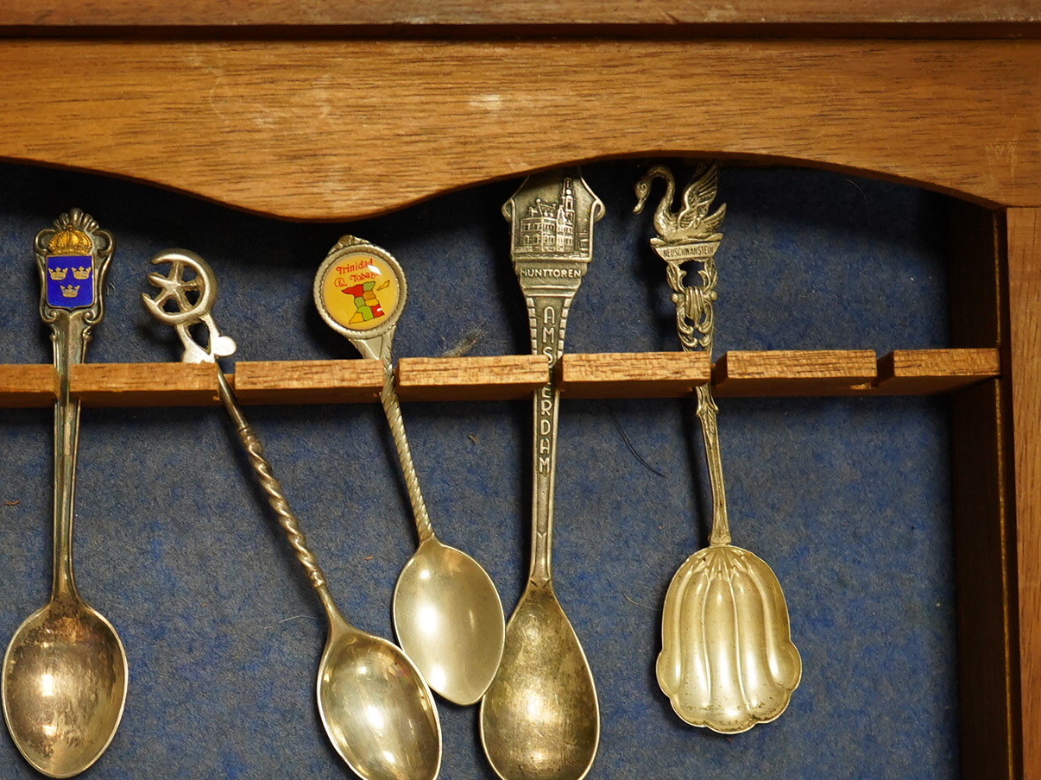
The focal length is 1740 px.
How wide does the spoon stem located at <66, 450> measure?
0.4 cm
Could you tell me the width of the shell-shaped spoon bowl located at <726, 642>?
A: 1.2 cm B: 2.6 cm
B: 2.6 cm
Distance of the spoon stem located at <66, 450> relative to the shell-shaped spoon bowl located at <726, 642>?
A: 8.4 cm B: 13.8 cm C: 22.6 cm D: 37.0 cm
B: 13.8 cm
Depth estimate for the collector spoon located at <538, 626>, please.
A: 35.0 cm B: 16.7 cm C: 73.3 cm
A: 35.0 cm
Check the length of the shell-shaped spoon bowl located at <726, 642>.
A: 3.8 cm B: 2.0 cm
A: 3.8 cm
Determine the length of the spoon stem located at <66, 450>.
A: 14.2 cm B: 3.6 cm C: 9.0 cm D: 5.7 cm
D: 5.7 cm
